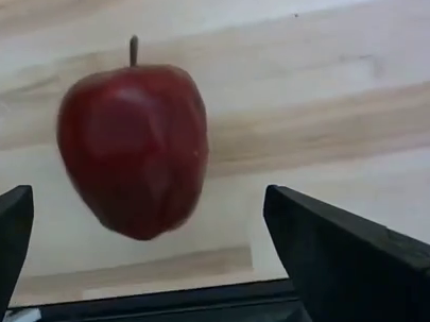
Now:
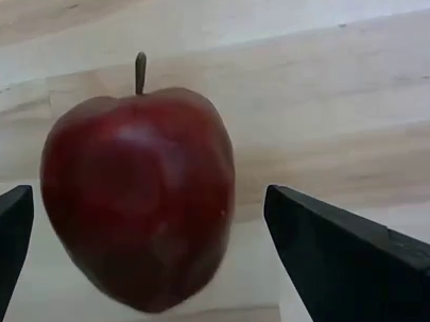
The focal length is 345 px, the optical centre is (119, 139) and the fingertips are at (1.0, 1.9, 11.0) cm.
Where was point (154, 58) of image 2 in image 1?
[146, 41]
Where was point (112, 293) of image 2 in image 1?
[112, 226]
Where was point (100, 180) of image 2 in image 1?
[104, 129]
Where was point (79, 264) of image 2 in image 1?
[88, 202]
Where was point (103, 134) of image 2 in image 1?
[105, 95]
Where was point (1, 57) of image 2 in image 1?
[17, 44]
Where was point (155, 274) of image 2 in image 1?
[146, 207]
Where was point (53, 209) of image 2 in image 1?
[68, 160]
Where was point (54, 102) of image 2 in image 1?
[63, 78]
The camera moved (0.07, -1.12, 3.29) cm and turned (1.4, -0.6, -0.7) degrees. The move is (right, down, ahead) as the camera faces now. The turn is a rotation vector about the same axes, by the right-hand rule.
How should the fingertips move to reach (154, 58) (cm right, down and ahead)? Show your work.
Match in image 1: (146, 41)
Lens distortion: small
With the camera's turn undone = (146, 41) rotated by (-1.4, 0.6, 0.7) degrees = (151, 50)
Parallax in y = 50 − 58 = -8 px, too small to triangulate
Depth ≈ 14.6 cm
Right of the camera = (x − centre x) × depth / focal length = (154 − 119) × 14.6 / 345 = 1.5 cm
Down from the camera = (y − centre y) × depth / focal length = (58 − 139) × 14.6 / 345 = -3.4 cm
Offset = (right, down, depth) − fingertips = (1.5, -3.4, 14.6) − (1.0, 1.9, 11.0) = (0.5, -5.3, 3.6) cm
Would closing now pinch that exact spot? no
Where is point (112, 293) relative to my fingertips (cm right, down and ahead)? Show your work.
Match in image 1: (112, 226)
Lens distortion: small
With the camera's turn undone = (112, 226) rotated by (-1.4, 0.6, 0.7) degrees = (114, 235)
Parallax in y = 235 − 293 = -58 px
Pixels from centre = 235 − 139 = 96 px
Depth = (focal length × move down − pixels from centre × move ahead) / parallax = (345 × (-1.12) − 96 × 3.29) / (-58) = (-386.4 − 315.84) / (-58) = -702.24 / (-58) = 12.1 cm
Right of the camera = (x − centre x) × depth / focal length = (112 − 119) × 12.1 / 345 = -0.2 cm
Down from the camera = (y − centre y) × depth / focal length = (293 − 139) × 12.1 / 345 = 5.4 cm
Offset = (right, down, depth) − fingertips = (-0.2, 5.4, 12.1) − (1.0, 1.9, 11.0) = (-1.2, 3.5, 1.1) cm
Would closing now pinch that exact spot? no
